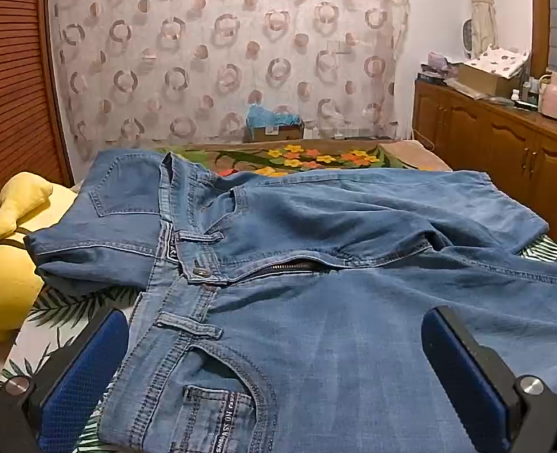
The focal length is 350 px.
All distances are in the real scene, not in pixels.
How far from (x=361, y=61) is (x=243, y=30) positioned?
0.763 metres

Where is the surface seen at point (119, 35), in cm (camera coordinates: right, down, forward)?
(-94.1, -111.9, 171.5)

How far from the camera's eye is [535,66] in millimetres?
1466

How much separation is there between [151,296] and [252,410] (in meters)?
0.145

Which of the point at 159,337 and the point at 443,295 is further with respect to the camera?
the point at 443,295

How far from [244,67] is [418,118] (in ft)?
3.934

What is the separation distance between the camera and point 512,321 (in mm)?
270

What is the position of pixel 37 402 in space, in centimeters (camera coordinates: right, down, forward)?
(-5.3, 4.0, 5.8)

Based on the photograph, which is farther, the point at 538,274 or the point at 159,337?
the point at 538,274

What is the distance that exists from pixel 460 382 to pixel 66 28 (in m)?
2.368

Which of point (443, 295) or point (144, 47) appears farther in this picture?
point (144, 47)

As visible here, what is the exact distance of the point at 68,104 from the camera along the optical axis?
184.7 centimetres

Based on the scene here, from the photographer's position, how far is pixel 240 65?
1.956 meters

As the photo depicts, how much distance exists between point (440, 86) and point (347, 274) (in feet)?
6.767

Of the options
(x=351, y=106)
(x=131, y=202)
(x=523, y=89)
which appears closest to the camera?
(x=131, y=202)

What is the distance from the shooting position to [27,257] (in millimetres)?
493

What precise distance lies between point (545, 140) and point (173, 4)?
2.068 meters

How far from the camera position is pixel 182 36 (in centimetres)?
180.3

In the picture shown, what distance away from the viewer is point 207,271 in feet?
1.110

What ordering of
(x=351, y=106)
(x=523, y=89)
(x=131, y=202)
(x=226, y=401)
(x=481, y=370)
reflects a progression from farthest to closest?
(x=351, y=106), (x=523, y=89), (x=131, y=202), (x=226, y=401), (x=481, y=370)

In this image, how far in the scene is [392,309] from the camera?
0.303 meters

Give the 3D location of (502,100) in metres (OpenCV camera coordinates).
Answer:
(1.194, -0.655, 1.520)

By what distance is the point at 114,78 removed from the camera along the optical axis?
183.5cm
